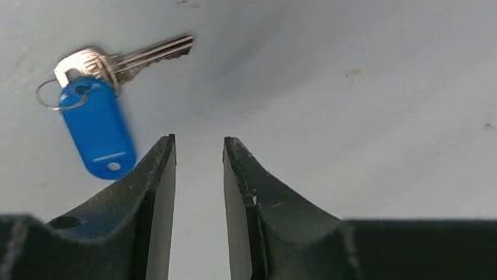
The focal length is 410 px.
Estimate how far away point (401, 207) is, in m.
0.212
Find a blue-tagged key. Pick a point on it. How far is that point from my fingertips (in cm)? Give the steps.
Where the fingertips would meet: at (198, 144), depth ≈ 14.9 cm
Blue-tagged key: at (95, 120), depth ≈ 16.5 cm
Ahead = object depth - fingertip depth = 16.5 - 14.9 = 1.6 cm
Right of the fingertips ≈ -4.2 cm
Down from the fingertips ≈ -0.8 cm
Total distance = √(ahead² + right² + down²) = √(1.6² + (-4.2)² + (-0.8)²) = 4.6 cm
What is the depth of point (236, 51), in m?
0.162
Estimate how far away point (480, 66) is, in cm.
17.9
